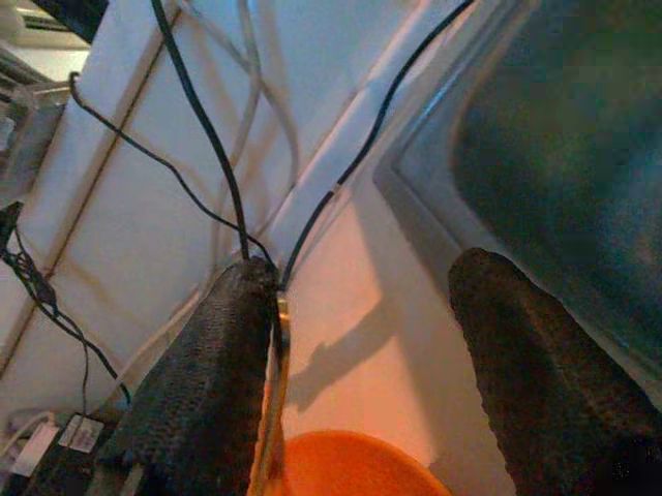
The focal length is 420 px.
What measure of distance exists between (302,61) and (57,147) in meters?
0.220

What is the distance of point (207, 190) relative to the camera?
38.1 centimetres

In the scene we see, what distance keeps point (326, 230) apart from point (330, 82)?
0.429 ft

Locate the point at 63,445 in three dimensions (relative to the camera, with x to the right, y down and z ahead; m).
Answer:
(-0.291, 0.209, 0.437)

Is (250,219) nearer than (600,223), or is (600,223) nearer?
(600,223)

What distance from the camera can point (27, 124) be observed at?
310 millimetres

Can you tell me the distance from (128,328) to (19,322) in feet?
0.355

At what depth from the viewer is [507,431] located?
7.5 centimetres

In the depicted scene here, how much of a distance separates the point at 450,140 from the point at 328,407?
0.596 ft

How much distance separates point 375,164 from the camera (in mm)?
349

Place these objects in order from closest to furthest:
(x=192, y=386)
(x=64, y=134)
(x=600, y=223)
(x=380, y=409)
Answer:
(x=192, y=386) < (x=380, y=409) < (x=600, y=223) < (x=64, y=134)

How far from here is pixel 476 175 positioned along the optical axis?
0.253 metres

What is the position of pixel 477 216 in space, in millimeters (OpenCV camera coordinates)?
(71, -16, 212)

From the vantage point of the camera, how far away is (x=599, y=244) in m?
0.272

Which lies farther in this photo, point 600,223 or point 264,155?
point 264,155

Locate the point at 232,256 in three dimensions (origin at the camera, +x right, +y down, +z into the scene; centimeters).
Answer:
(-10.6, 0.8, 41.8)

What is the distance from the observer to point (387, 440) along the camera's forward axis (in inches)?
6.76

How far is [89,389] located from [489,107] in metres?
0.519

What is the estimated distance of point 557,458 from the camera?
62 millimetres

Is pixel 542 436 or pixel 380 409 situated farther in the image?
pixel 380 409

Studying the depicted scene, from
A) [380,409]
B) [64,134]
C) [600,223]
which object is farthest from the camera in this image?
[64,134]

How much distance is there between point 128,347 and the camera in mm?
465

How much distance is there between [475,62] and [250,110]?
185 mm
